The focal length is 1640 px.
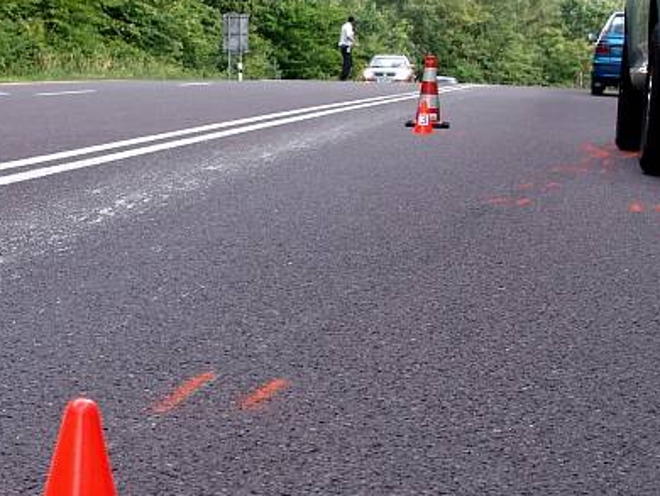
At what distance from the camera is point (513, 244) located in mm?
7278

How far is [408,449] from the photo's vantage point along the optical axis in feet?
12.4

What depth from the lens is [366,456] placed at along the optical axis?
3.71 m

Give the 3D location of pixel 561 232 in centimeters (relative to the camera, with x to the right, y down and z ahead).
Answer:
(106, -7, 772)

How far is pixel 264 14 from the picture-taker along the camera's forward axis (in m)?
73.6

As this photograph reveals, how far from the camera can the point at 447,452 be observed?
12.3 ft

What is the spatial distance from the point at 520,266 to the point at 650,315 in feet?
3.60

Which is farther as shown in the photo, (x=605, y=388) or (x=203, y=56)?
(x=203, y=56)

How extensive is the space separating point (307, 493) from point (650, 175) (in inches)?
297

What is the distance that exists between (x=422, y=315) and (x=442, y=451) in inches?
67.9

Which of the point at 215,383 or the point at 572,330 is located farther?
the point at 572,330

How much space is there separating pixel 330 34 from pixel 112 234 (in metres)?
71.6

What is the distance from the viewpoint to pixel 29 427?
3.85 meters

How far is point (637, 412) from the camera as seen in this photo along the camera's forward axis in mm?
4208

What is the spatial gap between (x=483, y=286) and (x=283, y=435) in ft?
7.71

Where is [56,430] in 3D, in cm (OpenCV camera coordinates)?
(-64, 43, 379)

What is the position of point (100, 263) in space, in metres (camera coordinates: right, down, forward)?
(-0.89, 0.06, 6.35)

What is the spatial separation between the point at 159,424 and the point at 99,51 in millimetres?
43269

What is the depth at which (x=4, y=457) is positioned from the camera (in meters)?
3.58

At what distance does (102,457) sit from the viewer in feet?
8.34

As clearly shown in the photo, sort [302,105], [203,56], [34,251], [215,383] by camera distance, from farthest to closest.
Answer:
[203,56] > [302,105] > [34,251] > [215,383]

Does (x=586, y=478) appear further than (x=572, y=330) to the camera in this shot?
No

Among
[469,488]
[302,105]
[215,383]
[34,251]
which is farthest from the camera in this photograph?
[302,105]
